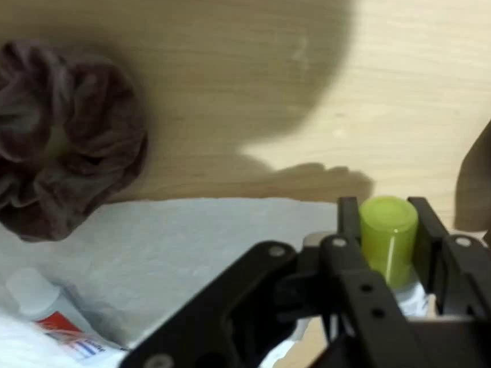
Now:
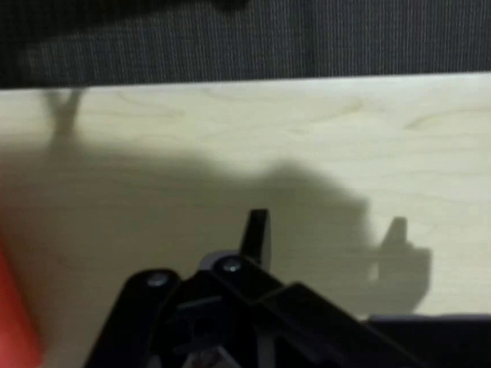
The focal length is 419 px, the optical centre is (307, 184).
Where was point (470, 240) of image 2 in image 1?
out of view
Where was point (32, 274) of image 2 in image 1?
out of view
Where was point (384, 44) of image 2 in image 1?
out of view
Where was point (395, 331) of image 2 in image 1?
on the gripper
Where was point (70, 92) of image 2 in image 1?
out of view
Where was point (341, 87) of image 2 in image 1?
out of view
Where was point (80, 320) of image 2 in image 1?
out of view
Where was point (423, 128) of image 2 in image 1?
out of view
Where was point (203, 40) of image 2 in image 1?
out of view
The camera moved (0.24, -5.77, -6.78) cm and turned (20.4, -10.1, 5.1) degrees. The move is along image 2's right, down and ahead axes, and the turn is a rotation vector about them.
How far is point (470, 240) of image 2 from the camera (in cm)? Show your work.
In image 1: out of view, so can't triangulate
Depth by eye ≈ 26.0 cm
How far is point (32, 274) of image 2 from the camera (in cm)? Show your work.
In image 1: out of view, so can't triangulate
Depth by eye ≈ 25.9 cm
